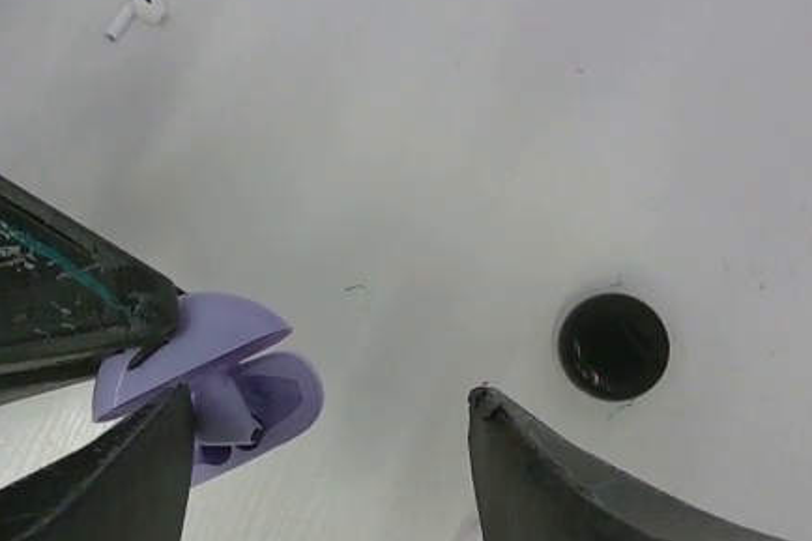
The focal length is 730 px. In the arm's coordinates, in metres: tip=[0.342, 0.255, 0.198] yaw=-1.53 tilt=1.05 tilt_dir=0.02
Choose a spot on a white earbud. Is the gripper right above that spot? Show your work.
White earbud: at (146, 6)
Spot straight below the gripper: (328, 406)
Gap right in the image ≈ -0.084 m
Gap up in the image ≈ 0.196 m
Image right, in the arm's axes = (cos(yaw), sin(yaw)) = (cos(-1.53), sin(-1.53)) = (0.041, -0.999)
Image up, in the arm's axes = (-sin(yaw), cos(yaw)) = (0.999, 0.041)
Move = gap right · image right + gap up · image up = -0.084 · (0.041, -0.999) + 0.196 · (0.999, 0.041) = (0.192, 0.092) m
New position = tip + move = (0.342, 0.255) + (0.192, 0.092) = (0.534, 0.347) m
Length of the move = √(0.192² + 0.092²) = 0.213 m
Lined up (within 0.02 m)? 0.213 ≥ 0.02, so no
